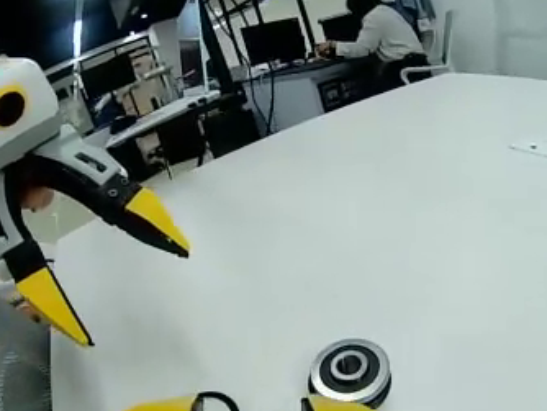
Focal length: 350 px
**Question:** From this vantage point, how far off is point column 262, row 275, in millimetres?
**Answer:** 282 mm

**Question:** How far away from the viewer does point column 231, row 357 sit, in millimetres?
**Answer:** 208 mm

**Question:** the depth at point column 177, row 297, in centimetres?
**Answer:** 28.4 cm

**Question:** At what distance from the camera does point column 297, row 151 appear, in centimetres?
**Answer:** 56.4 cm

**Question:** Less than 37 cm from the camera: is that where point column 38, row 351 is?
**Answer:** Yes

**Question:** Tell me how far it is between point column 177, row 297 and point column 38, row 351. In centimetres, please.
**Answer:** 15.3 cm

